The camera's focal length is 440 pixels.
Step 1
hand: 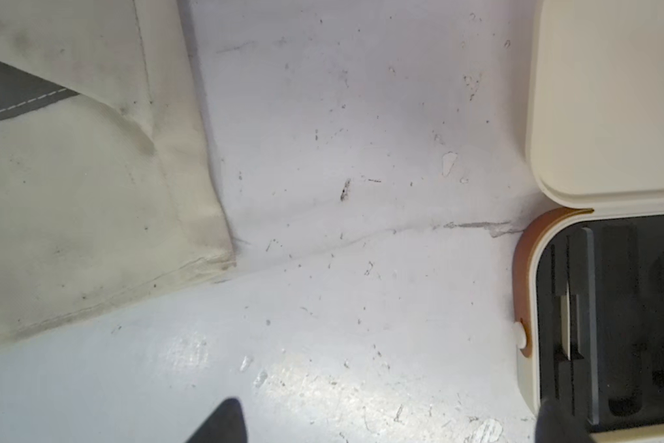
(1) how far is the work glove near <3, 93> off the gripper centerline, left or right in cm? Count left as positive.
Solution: 17
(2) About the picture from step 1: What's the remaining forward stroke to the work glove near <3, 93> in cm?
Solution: 12
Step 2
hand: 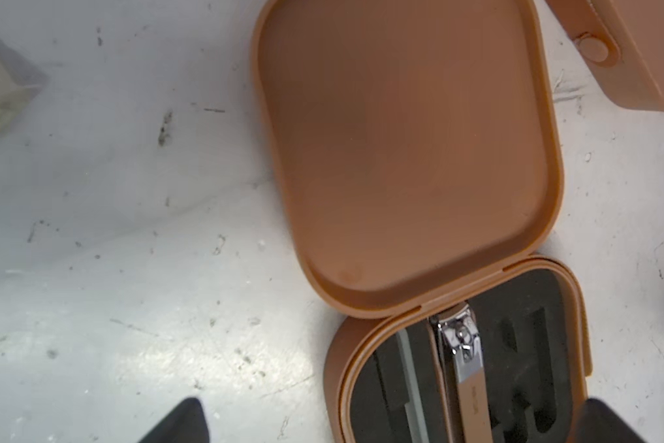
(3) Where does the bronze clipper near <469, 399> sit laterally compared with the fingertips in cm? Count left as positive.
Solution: -3
